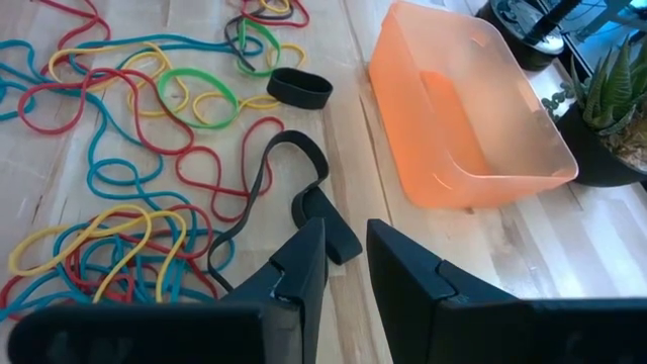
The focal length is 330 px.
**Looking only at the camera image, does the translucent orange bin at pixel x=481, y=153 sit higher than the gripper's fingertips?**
Yes.

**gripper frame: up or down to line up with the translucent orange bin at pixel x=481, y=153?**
Move the gripper down.

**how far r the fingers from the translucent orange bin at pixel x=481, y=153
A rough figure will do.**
I estimate 27 cm.

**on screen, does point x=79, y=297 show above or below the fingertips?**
Point x=79, y=297 appears below the fingertips in the photo.

